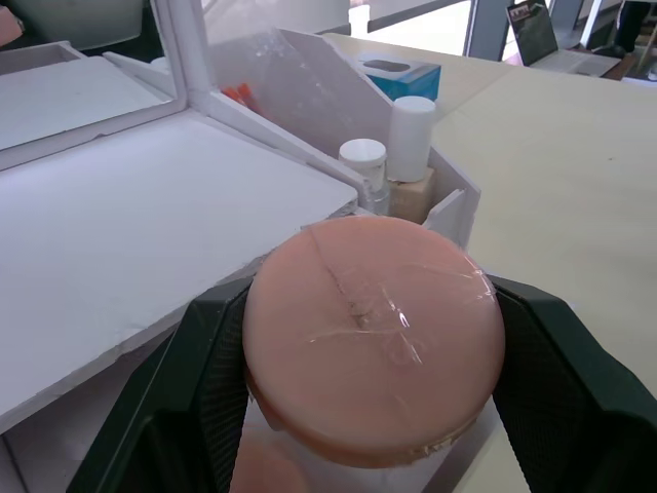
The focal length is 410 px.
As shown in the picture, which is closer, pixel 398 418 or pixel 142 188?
pixel 398 418

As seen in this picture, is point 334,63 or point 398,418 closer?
point 398,418

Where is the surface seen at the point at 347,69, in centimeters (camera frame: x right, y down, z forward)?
(1.4, -11.7, 27.0)

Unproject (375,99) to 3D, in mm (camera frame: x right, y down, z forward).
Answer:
(32, -95, 266)

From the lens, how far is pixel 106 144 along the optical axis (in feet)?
0.62

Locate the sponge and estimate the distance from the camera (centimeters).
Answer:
(375, 334), 7.9 centimeters

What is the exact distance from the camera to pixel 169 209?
0.500ft

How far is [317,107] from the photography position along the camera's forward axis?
29.5 cm

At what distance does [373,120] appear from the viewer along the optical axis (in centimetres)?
27.3

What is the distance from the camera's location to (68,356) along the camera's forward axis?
103 millimetres

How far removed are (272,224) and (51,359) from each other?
76 mm

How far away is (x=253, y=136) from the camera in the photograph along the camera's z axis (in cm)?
19.2

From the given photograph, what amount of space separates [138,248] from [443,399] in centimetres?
10.9

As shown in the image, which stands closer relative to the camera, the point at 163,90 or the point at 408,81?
the point at 163,90

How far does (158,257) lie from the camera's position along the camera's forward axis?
13.2cm

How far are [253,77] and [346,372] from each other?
261 millimetres

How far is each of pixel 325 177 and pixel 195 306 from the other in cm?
9.7

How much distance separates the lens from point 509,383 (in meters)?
0.08
